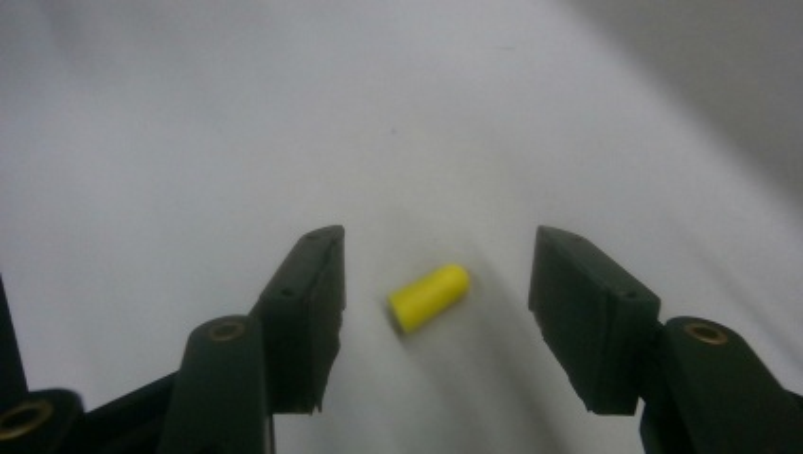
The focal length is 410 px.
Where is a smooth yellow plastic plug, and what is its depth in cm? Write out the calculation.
Position in the image: (428, 296)
Endpoints: (418, 279), (439, 313)
Size in the image = √((439 − 418)² + (313 − 279)²) = 40 px
Physical size ≈ 1.1 cm
Distance = focal length × physical size / size in the image = 410 × 1.1 / 40 = 11.3 cm
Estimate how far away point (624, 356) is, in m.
0.070
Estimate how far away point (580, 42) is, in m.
0.154
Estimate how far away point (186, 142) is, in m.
0.154
